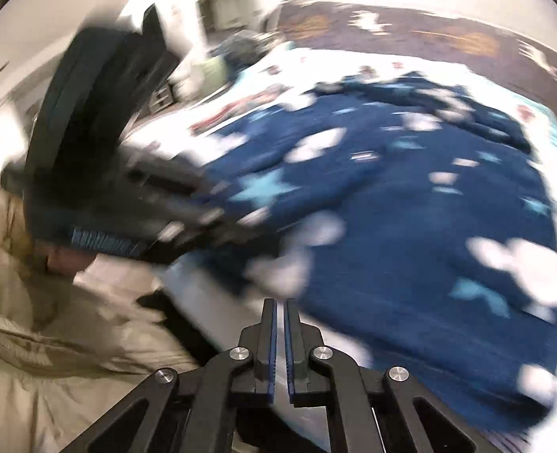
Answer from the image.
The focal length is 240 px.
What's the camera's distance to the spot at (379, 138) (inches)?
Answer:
About 9.5 in
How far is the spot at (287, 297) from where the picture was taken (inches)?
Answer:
About 5.6 in
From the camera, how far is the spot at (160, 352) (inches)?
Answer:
About 5.9 in
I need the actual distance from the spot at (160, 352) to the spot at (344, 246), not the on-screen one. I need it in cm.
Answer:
About 15.2 cm
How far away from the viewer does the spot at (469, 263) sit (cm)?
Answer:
About 11.4 cm
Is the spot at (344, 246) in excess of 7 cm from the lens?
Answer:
Yes
